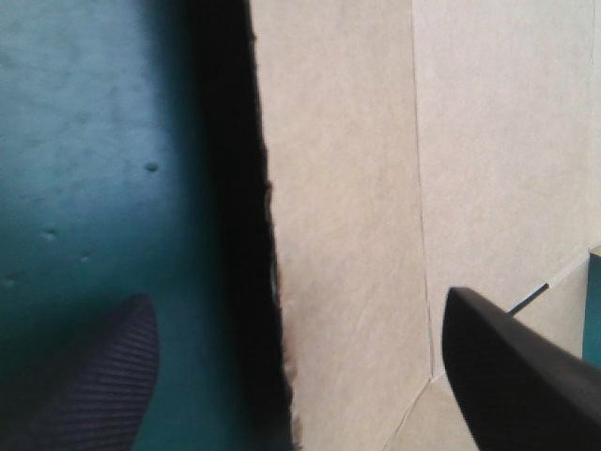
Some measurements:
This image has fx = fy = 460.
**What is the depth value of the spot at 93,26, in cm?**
Its depth is about 12.0 centimetres.

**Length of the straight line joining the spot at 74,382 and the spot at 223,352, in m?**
About 0.081 metres, straight-line.

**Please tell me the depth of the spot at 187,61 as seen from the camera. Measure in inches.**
5.4 inches from the camera.

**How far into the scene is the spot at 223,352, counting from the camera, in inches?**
6.1 inches from the camera.

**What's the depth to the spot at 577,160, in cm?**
Estimated at 29.5 centimetres.

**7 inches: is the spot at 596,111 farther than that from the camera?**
Yes

